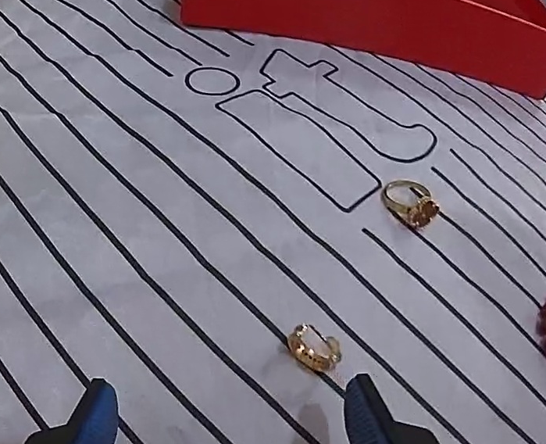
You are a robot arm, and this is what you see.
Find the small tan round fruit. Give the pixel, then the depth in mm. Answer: I can't answer that: there isn't a small tan round fruit in the photo.
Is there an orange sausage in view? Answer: Nope.
Determine the distance from the spot at column 519, row 39 to the spot at column 531, row 257. Use mm. Answer: 139mm
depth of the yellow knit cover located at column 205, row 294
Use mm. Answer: There isn't a yellow knit cover in this view.
